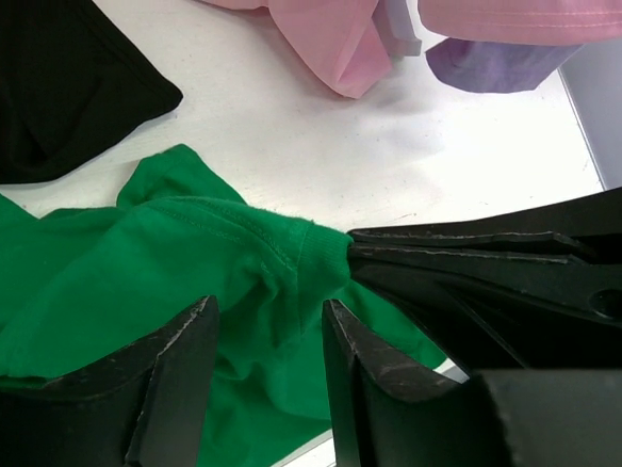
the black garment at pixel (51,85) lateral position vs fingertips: left: 16.3 cm
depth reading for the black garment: 29.8 cm
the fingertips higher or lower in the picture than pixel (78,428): higher
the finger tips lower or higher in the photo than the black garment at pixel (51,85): lower
